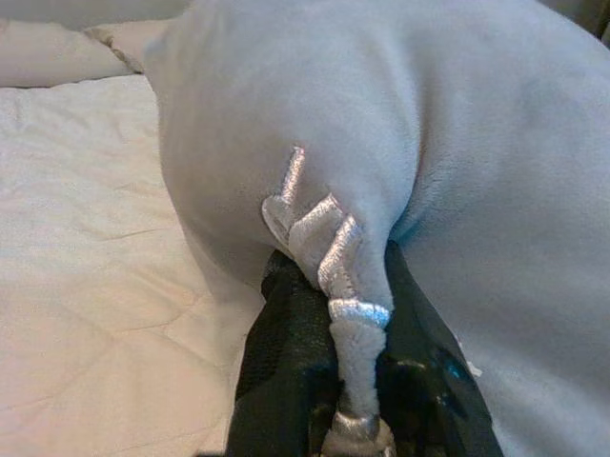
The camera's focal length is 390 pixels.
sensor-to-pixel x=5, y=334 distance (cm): 33
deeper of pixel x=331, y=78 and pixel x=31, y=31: pixel x=31, y=31
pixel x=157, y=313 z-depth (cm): 35
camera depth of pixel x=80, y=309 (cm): 35
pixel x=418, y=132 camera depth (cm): 9
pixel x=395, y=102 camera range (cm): 9
